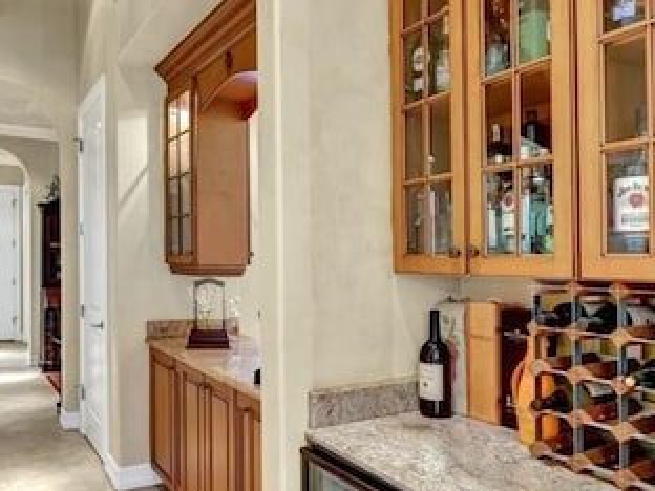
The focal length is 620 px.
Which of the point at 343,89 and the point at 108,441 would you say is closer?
the point at 343,89

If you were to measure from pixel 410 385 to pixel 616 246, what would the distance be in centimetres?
80

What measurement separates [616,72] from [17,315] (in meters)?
10.4

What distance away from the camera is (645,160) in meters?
1.26

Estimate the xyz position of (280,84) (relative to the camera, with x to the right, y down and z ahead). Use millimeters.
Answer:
(-135, -444, 1734)

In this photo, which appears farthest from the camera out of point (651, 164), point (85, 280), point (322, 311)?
point (85, 280)

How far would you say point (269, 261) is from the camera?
5.81 feet

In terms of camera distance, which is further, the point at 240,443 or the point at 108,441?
the point at 108,441

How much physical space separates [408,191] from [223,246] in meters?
1.77

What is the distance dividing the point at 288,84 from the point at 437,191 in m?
0.52

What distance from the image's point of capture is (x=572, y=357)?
1.48 m

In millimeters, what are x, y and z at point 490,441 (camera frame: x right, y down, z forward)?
(418, 511, 1602)

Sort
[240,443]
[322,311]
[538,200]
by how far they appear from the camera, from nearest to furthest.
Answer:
1. [538,200]
2. [322,311]
3. [240,443]

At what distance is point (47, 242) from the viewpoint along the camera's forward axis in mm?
7877

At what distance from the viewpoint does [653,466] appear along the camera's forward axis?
1.31 m

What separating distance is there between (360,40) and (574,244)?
0.90 m

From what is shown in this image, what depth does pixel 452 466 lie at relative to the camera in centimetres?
142

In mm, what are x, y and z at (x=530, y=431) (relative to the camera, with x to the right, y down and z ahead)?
(494, 459, 1527)

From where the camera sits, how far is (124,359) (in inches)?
143

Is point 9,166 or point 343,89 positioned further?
point 9,166

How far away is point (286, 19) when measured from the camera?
175 centimetres

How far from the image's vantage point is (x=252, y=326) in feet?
11.8

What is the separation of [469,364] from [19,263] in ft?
31.9
